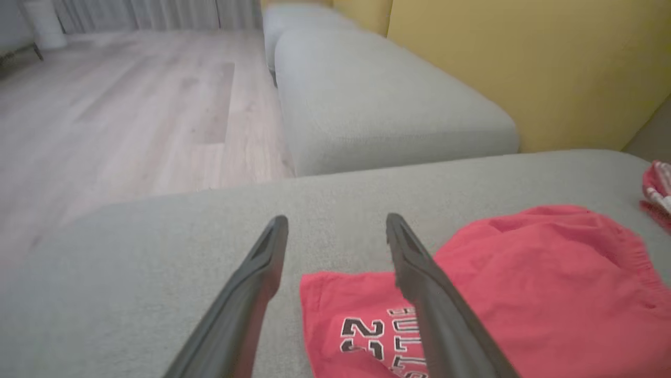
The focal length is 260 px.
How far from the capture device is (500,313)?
0.572ft

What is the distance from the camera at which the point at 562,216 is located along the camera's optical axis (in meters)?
0.243

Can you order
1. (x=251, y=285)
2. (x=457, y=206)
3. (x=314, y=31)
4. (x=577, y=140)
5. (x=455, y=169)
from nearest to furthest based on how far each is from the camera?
(x=251, y=285), (x=457, y=206), (x=455, y=169), (x=577, y=140), (x=314, y=31)

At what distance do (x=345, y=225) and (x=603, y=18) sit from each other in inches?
28.53

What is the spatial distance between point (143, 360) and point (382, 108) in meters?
0.593

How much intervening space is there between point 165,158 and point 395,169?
983mm

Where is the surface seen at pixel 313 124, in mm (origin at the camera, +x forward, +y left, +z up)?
(592, 52, 176)

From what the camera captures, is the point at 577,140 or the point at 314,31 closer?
the point at 577,140

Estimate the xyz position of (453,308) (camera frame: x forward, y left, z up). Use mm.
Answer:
(64, -30, -27)

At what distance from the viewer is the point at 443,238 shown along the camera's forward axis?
283 mm

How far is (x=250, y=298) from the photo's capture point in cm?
6.9

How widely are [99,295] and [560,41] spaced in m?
0.955

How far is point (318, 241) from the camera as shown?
0.277 m

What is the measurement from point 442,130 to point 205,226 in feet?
1.737

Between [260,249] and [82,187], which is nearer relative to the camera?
[260,249]

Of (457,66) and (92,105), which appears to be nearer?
(457,66)

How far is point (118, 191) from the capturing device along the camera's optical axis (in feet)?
2.786

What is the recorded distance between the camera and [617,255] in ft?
0.696

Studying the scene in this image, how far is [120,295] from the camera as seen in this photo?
0.225m

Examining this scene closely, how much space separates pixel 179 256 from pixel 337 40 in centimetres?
108.7

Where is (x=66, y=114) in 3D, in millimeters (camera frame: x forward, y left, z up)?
(1225, 1361, 436)

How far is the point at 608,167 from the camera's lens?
0.457 meters

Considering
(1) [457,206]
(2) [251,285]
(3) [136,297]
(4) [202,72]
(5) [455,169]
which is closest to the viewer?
(2) [251,285]
